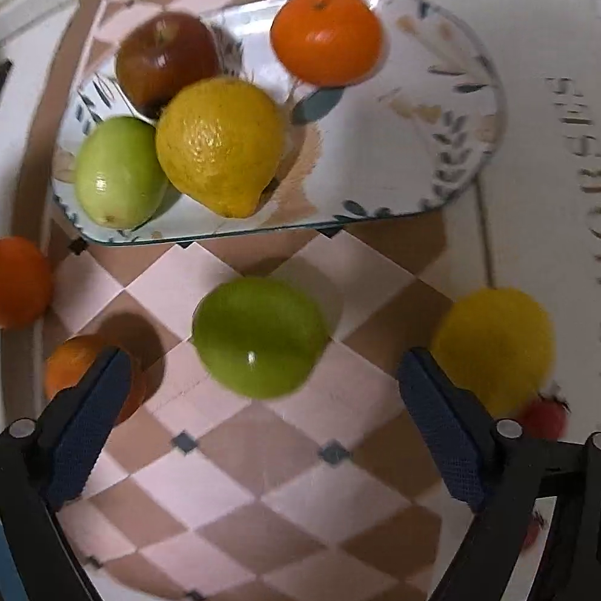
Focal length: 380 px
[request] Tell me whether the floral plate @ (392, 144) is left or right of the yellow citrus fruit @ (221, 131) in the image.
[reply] Right.
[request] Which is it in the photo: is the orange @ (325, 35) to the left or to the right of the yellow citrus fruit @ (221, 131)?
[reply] Right.
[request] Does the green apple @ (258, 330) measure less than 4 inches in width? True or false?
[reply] True.
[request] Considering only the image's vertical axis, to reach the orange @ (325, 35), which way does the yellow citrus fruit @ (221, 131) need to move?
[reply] Up.
